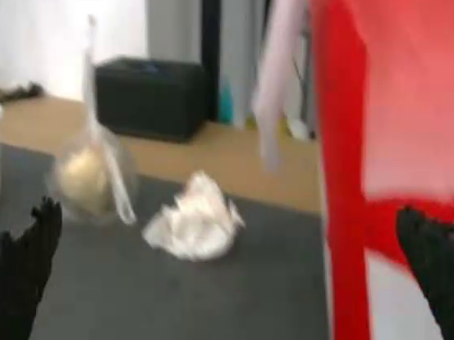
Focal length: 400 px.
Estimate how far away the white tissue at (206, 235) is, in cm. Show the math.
Real span ≈ 7.9 cm
Opposite edges: (175, 206), (225, 253)
Span in pixels = √((225 − 175)² + (253 − 206)²) = 69 px
Depth = focal length × real span / span in pixels = 400 × 7.9 / 69 = 45.8 cm
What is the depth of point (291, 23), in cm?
22.3
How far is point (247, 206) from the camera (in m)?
0.554
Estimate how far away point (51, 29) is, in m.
0.989
